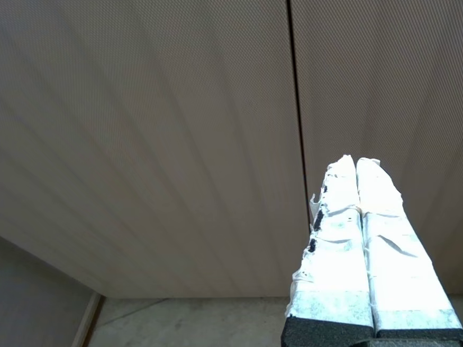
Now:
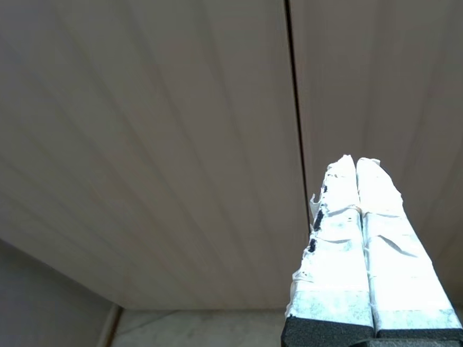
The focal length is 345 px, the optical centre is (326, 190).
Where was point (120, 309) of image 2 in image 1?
[102, 298]
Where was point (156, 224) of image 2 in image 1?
[128, 188]
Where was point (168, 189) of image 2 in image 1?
[137, 139]
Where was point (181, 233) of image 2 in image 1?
[158, 201]
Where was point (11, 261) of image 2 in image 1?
out of view
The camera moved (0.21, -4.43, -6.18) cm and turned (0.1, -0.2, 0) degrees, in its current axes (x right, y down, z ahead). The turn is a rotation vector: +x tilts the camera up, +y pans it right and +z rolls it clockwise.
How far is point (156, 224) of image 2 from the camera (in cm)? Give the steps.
Same point in image 1: (128, 188)
Lens distortion: small
Without the rotation = (128, 188) rotated by (-0.1, 0.2, 0) degrees = (130, 189)
Disparity in y = 189 − 224 = -35 px
Pixels from centre = 189 − 190 = -1 px
Depth = (focal length × move down − pixels from centre × move ahead) / disparity = (345 × (-4.43) − (-1) × (-6.18)) / (-35) = (-1528.35 − 6.18) / (-35) = -1534.53 / (-35) = 43.8 cm
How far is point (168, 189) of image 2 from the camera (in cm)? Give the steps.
Same point in image 1: (137, 139)
Lens distortion: small
Without the rotation = (137, 139) rotated by (-0.1, 0.2, 0) degrees = (139, 140)
Disparity in y = 140 − 189 = -49 px
Pixels from centre = 140 − 190 = -50 px
Depth = (focal length × move down − pixels from centre × move ahead) / disparity = (345 × (-4.43) − (-50) × (-6.18)) / (-49) = (-1528.35 − 309) / (-49) = -1837.35 / (-49) = 37.5 cm
